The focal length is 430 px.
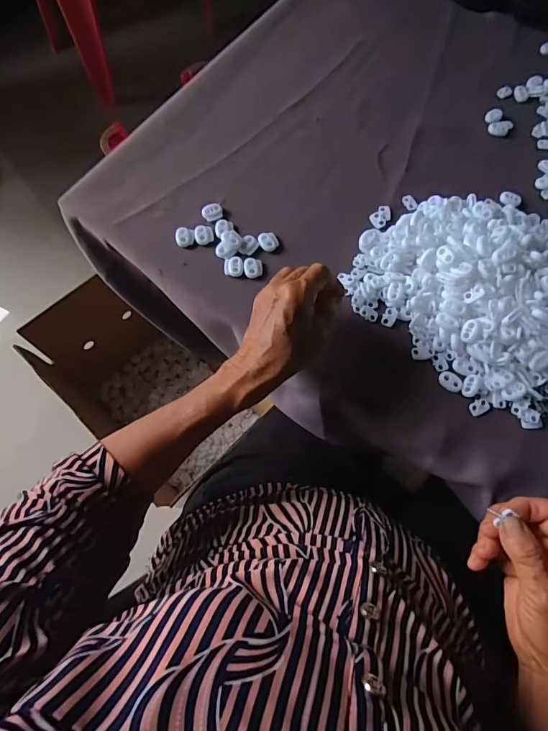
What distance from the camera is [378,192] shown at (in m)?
0.47

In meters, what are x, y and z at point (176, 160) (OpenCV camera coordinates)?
(-0.112, -0.236, 0.490)

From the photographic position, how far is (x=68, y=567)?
273 mm

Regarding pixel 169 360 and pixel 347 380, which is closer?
pixel 347 380

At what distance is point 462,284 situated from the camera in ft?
1.32

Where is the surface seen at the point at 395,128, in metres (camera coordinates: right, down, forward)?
(0.144, -0.280, 0.502)

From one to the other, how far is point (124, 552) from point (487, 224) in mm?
452

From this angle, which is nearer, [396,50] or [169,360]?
[396,50]

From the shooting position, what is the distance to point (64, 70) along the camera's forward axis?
5.027ft

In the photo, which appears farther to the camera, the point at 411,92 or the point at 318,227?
the point at 411,92

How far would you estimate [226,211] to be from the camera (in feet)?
1.51

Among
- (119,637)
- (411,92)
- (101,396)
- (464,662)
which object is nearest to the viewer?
(119,637)

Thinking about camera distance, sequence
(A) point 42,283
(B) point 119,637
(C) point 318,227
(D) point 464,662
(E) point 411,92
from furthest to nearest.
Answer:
(A) point 42,283 → (E) point 411,92 → (C) point 318,227 → (D) point 464,662 → (B) point 119,637

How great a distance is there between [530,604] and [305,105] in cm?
54.2

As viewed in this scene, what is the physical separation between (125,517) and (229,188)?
1.166 ft

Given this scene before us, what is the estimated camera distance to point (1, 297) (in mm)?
1495

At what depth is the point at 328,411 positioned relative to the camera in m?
0.42

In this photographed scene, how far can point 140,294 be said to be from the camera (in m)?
0.50

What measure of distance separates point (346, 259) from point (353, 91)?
0.23 m

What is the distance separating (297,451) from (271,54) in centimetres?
47.7

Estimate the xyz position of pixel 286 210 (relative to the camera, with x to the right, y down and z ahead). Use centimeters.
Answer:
(1.4, -16.9, 46.4)

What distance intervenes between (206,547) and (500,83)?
25.12 inches

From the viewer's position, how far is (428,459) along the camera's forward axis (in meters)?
0.39
